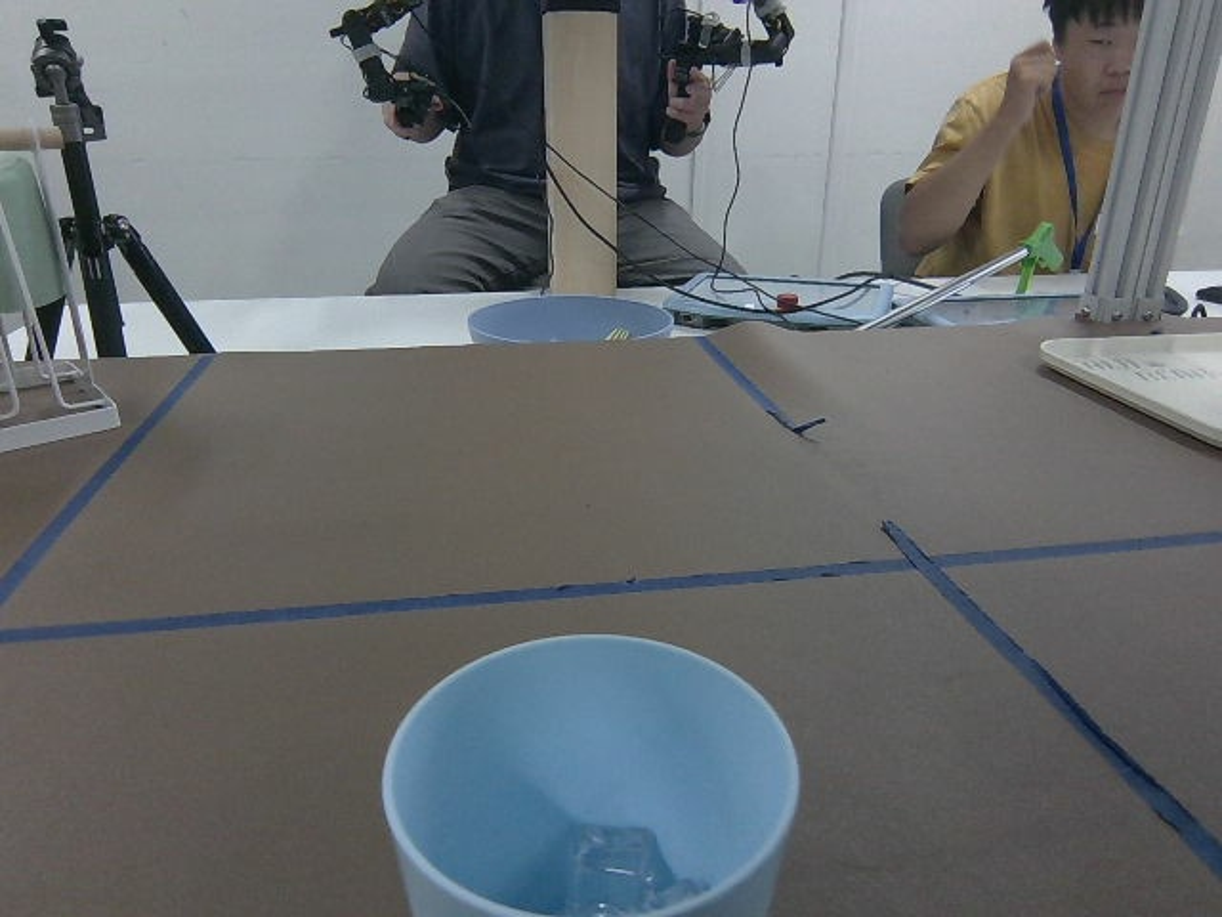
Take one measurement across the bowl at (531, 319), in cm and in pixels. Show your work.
True span ~ 20.0 cm
Opposite edges: (468, 320), (670, 315)
Span in the image = sqrt((670 - 468)**2 + (320 - 315)**2) = 202 px
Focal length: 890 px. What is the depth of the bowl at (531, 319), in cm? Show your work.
Distance = focal length * true span / span in the image = 890 * 20.0 / 202 = 88.1 cm
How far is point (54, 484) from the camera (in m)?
0.48
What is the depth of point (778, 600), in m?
0.38
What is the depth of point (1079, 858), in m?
0.25
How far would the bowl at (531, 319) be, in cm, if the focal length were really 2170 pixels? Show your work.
Distance = focal length * true span / span in the image = 2170 * 20.0 / 202 = 214.9 cm
